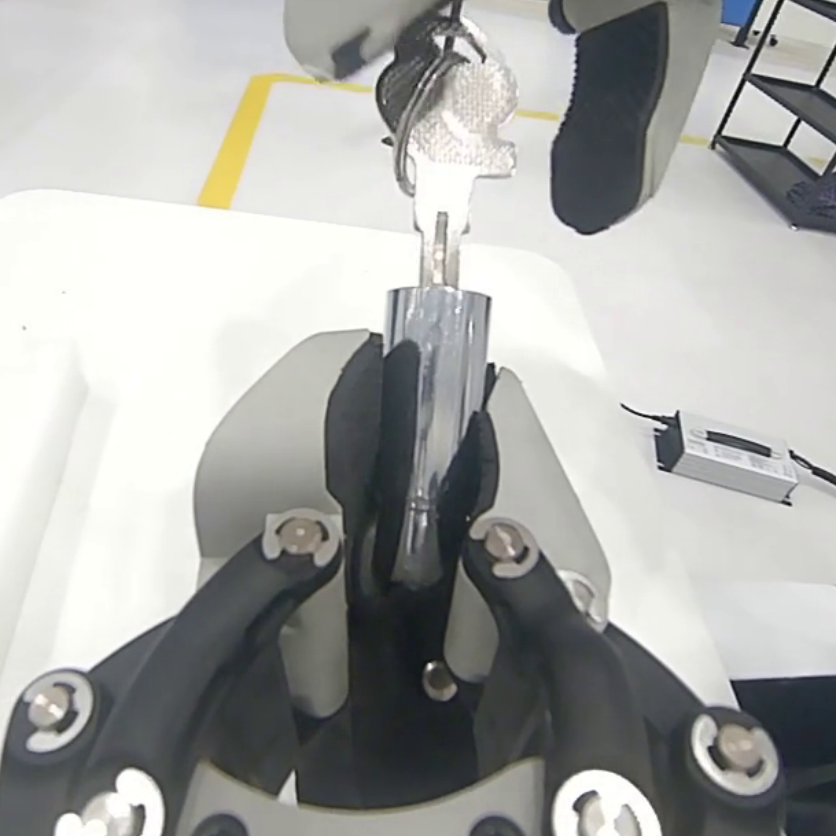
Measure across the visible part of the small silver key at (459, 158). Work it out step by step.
Actual span ≈ 3.3 cm
Edges: (459, 54), (459, 240)
Span in the image = 240 − 54 = 186 px
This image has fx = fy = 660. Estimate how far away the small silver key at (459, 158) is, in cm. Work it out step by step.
Distance from the camera = focal length × actual span ÷ span in the image = 660 × 3.3 ÷ 186 = 11.7 cm
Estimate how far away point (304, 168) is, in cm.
225.9
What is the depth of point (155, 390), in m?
0.49
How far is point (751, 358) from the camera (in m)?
1.79
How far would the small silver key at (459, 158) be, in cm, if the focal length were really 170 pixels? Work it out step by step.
Distance from the camera = focal length × actual span ÷ span in the image = 170 × 3.3 ÷ 186 = 3.0 cm
